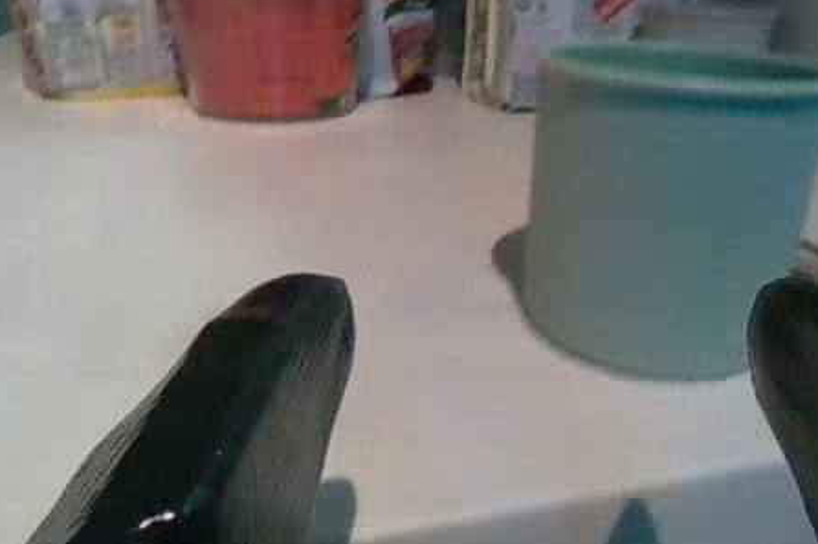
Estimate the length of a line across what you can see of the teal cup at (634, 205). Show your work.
Actual size ≈ 7.6 cm
Edge pixels: (530, 190), (802, 229)
Size in the image = √((802 - 530)² + (229 - 190)²) = 275 px
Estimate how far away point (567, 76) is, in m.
0.192
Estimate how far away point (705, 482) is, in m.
0.168
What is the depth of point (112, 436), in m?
0.066
